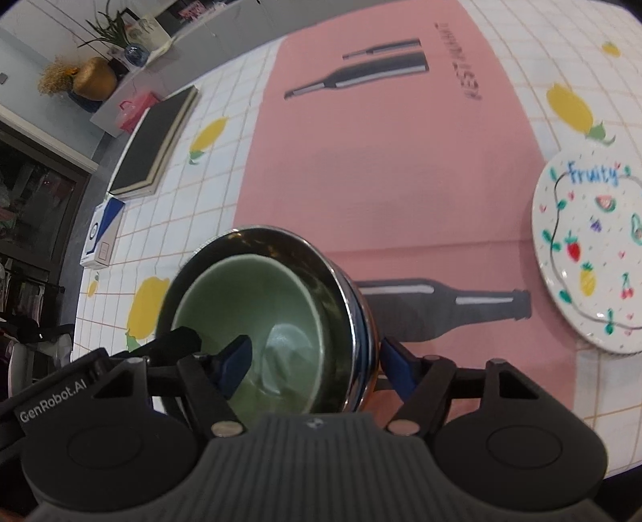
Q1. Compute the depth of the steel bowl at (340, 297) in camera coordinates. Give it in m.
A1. 0.112

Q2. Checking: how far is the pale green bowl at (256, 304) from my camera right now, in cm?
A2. 14.8

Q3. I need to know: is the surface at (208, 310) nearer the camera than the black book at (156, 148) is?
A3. Yes

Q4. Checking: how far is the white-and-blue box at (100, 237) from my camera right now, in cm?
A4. 39.6

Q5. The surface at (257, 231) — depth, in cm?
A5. 13.4

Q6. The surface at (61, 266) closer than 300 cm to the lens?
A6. Yes

